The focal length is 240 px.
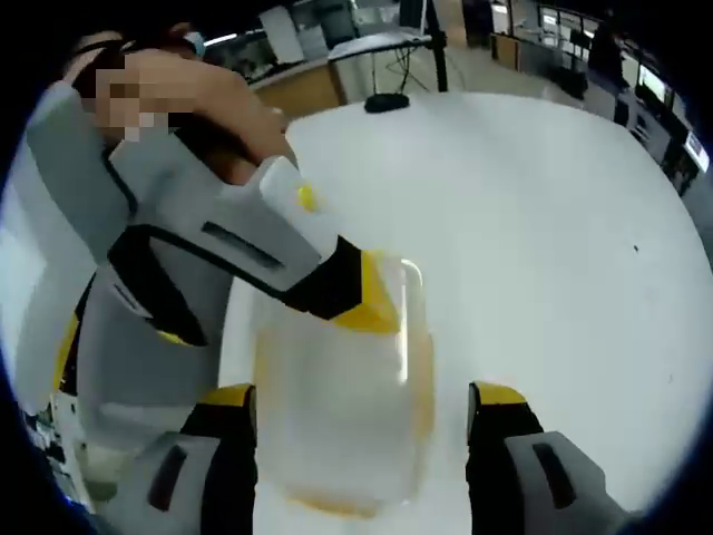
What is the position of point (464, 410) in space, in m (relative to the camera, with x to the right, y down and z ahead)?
(0.086, 0.114, 0.159)

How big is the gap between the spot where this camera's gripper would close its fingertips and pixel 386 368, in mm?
71

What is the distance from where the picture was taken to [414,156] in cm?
31.5

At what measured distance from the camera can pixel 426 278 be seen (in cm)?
22.3

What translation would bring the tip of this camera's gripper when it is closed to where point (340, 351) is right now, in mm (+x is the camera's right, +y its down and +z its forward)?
(-30, 16, 82)

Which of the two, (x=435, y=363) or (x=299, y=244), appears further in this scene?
(x=435, y=363)

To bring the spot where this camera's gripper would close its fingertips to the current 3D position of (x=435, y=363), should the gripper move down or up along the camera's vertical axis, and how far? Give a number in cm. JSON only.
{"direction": "down", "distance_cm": 2.1}

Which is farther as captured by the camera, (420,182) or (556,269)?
(420,182)

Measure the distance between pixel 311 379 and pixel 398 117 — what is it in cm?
46.5

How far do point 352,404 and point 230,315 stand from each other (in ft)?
0.60

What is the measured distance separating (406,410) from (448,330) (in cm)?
7.9

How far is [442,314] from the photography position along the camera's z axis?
203 millimetres

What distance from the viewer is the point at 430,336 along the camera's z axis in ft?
0.65

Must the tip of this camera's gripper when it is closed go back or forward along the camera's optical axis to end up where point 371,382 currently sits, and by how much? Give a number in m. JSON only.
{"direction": "forward", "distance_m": 0.062}

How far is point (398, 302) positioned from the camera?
0.716ft

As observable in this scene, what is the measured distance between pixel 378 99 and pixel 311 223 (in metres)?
0.48

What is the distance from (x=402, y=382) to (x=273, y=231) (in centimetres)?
17.4

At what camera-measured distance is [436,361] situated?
0.608ft

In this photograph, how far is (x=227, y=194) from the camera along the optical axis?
0.05 metres

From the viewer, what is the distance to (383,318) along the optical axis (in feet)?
0.33

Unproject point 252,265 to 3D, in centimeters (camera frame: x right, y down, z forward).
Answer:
(-3.2, -0.3, 6.5)

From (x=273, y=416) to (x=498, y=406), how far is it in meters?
0.20

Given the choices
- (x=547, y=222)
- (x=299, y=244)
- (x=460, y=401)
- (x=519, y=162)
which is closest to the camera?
(x=299, y=244)

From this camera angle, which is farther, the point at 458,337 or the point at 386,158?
the point at 386,158

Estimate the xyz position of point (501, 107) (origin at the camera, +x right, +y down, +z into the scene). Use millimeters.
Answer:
(320, -377, 361)

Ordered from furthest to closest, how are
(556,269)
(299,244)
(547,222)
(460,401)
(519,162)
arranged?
(519,162) → (547,222) → (556,269) → (460,401) → (299,244)

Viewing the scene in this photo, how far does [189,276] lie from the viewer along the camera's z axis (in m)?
0.25
